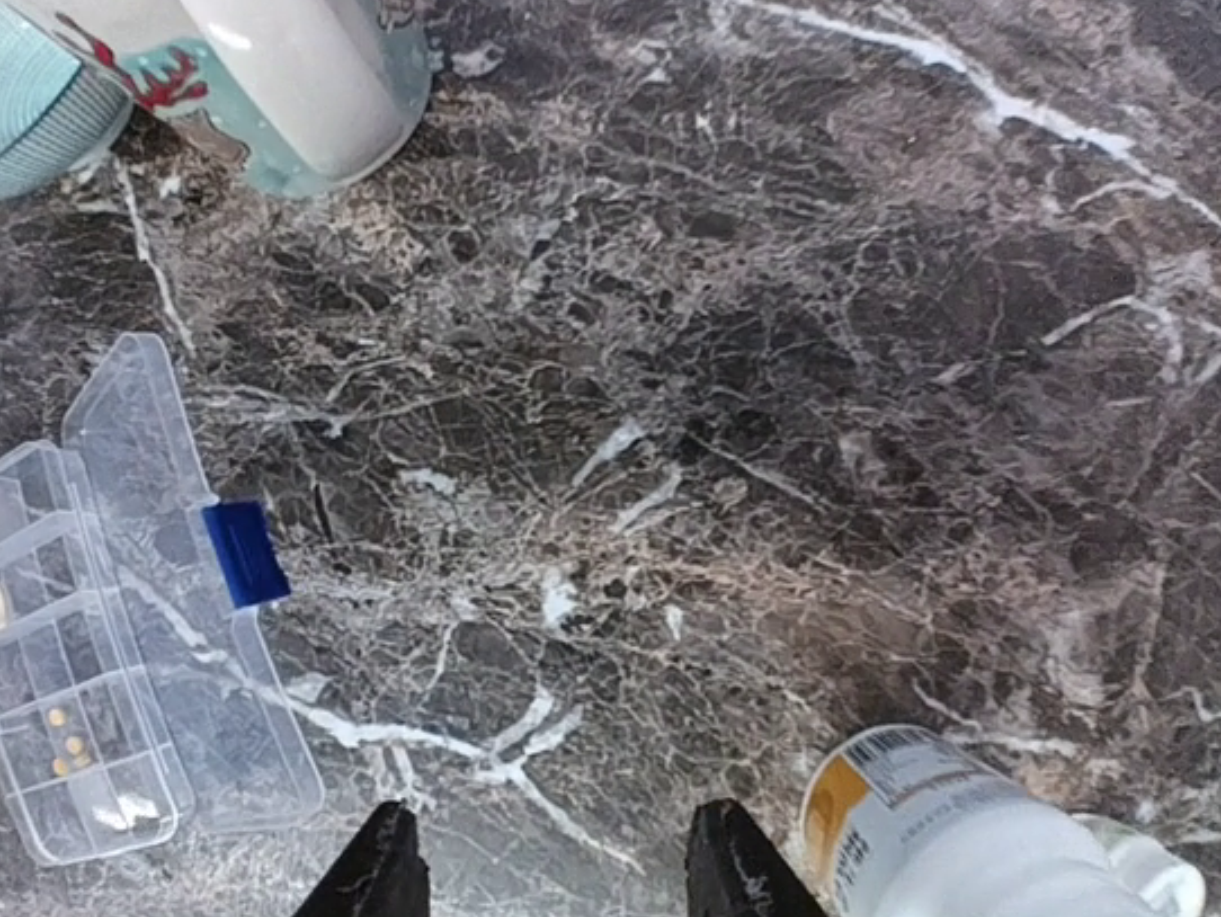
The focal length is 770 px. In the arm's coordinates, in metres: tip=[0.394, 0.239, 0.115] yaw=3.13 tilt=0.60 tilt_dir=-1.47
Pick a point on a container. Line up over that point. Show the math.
Container: at (960, 882)
Spot straight below the gripper: (589, 704)
Gap right in the image ≈ 0.066 m
Gap up in the image ≈ -0.019 m
Image right, in the arm's axes = (cos(yaw), sin(yaw)) = (cos(3.13), sin(3.13)) = (-1.000, 0.012)
Image up, in the arm's axes = (-sin(yaw), cos(yaw)) = (-0.012, -1.000)
Move = gap right × image right + gap up × image up = 0.066 × (-1.000, 0.012) + (-0.019) × (-0.012, -1.000) = (-0.066, 0.020) m
Goal = tip + move = (0.394, 0.239) + (-0.066, 0.020) = (0.328, 0.259) m
Distance to move = √((-0.066)² + 0.020²) = 0.069 m
Already lined up (within 0.02 m)? 0.069 ≥ 0.02, so no
